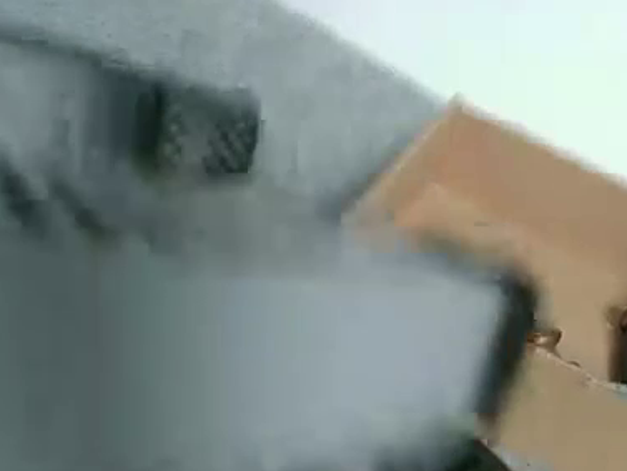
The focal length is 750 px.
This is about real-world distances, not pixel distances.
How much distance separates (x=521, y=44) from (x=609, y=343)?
20.3cm

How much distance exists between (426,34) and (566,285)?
8.12 inches

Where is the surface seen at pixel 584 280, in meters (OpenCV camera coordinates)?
(0.135, 0.022, 0.367)

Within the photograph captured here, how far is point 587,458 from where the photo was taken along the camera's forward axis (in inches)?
9.98

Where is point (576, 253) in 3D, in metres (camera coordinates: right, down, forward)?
(0.136, 0.009, 0.382)

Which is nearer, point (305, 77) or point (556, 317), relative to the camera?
point (556, 317)

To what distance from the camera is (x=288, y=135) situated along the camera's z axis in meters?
0.401

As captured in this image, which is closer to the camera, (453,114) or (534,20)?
(453,114)

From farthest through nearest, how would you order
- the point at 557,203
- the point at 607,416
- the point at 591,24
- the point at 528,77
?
the point at 528,77
the point at 591,24
the point at 557,203
the point at 607,416

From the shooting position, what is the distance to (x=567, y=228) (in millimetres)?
378

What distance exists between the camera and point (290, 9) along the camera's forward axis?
0.537 metres

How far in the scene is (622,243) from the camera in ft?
1.211

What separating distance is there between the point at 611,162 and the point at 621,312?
0.126 meters

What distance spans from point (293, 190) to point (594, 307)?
0.508ft

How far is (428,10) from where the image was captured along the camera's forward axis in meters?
0.480

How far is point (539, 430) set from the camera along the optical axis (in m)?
0.256

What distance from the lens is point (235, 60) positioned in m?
0.450

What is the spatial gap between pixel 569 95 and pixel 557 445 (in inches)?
10.08

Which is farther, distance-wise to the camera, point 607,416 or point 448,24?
point 448,24

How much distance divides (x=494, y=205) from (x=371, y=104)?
0.370 ft

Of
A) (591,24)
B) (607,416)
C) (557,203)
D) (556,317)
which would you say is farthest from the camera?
(591,24)

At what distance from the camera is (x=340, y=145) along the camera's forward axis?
0.408m

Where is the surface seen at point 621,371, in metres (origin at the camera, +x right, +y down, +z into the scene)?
(0.133, 0.059, 0.316)
